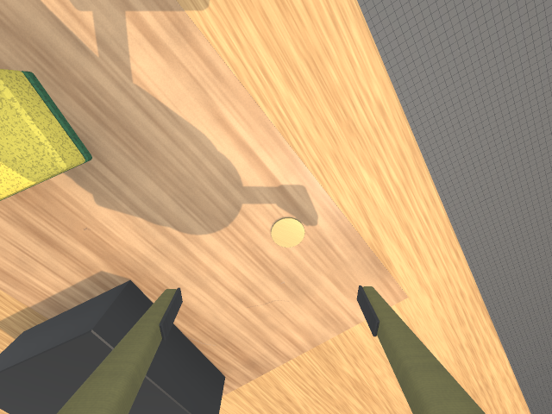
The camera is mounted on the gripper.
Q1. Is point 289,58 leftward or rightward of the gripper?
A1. Right.

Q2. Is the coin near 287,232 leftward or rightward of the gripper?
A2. Right.

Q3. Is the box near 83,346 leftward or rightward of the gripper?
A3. Left.

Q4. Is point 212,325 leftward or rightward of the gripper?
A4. Left.

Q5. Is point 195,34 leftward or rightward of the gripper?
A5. Left.

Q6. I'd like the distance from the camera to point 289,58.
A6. Approximately 14.5 cm.

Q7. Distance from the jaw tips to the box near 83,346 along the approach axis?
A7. Approximately 1.6 cm.

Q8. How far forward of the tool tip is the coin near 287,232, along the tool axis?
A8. Approximately 5.9 cm.

